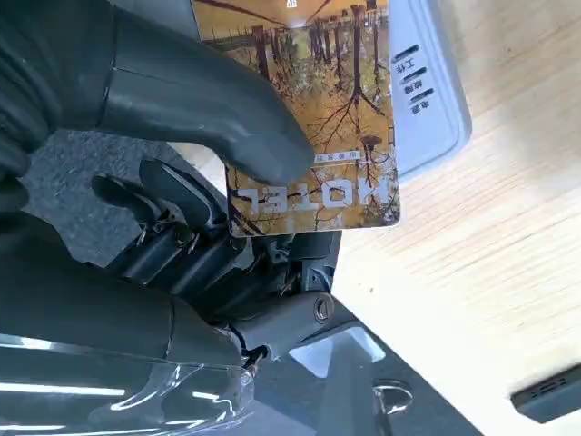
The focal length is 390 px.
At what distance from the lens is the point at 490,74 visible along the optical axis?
0.17 meters

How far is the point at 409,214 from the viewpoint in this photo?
213mm

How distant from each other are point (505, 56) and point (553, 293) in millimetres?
187

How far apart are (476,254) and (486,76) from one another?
11.3 cm

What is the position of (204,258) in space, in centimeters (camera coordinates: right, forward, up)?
(-3.0, 13.6, -1.4)

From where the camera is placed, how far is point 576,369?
0.34m

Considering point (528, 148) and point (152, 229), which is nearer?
point (152, 229)

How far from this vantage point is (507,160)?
194 millimetres

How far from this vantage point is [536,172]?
200 mm

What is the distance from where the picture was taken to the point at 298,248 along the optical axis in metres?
0.14

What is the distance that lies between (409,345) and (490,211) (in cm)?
13.6

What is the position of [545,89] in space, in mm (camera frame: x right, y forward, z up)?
(114, 172, 57)

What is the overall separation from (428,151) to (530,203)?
10.4 centimetres

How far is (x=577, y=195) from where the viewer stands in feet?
0.69

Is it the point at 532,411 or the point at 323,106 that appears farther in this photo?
the point at 532,411

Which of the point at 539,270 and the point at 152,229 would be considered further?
the point at 539,270

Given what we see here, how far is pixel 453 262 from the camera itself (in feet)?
0.79
